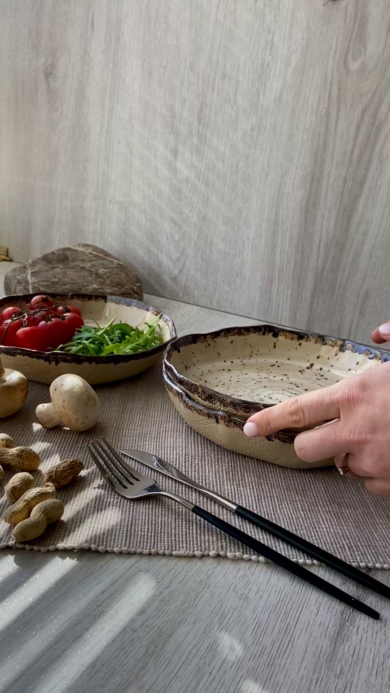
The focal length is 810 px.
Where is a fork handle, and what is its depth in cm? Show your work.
Pixel: (284, 562)
Edge pixels: (192, 508), (378, 617)
Size in the image = sqrt((378 - 192)**2 + (617 - 508)**2) = 216 px
Real size ~ 12.2 cm
Distance = focal length * real size / size in the image = 810 * 12.2 / 216 = 45.8 cm
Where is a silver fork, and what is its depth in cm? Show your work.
Pixel: (149, 488)
Edge pixels: (87, 446), (378, 617)
Size in the image = sqrt((378 - 87)**2 + (617 - 446)**2) = 338 px
Real size ~ 21.4 cm
Distance = focal length * real size / size in the image = 810 * 21.4 / 338 = 51.3 cm
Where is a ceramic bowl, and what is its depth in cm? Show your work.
Pixel: (261, 364)
Edge pixels: (166, 371), (389, 356)
Size in the image = sqrt((389 - 166)**2 + (371 - 356)**2) = 224 px
Real size ~ 18.5 cm
Distance = focal length * real size / size in the image = 810 * 18.5 / 224 = 66.9 cm
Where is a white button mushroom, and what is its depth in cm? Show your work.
Pixel: (70, 405)
Edge pixels: (36, 415), (97, 396)
Size in the image = sqrt((97 - 36)**2 + (415 - 396)**2) = 64 px
Real size ~ 4.6 cm
Distance = focal length * real size / size in the image = 810 * 4.6 / 64 = 58.2 cm
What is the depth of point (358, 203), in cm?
87.5
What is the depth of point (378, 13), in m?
0.814
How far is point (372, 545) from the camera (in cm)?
48.3
